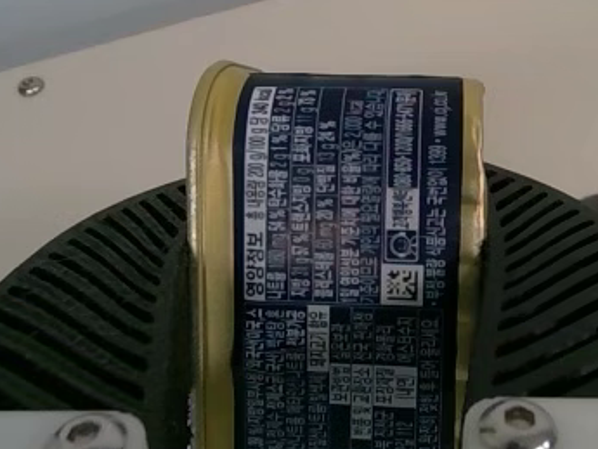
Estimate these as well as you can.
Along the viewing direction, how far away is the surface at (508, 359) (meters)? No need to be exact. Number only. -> 0.08
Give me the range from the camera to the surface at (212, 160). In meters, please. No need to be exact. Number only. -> 0.11
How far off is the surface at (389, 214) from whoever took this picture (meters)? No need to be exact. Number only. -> 0.10
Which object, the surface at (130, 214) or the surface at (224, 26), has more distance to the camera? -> surface at (224, 26)
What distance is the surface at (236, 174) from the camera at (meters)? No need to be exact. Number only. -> 0.11
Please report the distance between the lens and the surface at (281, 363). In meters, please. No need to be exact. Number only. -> 0.11
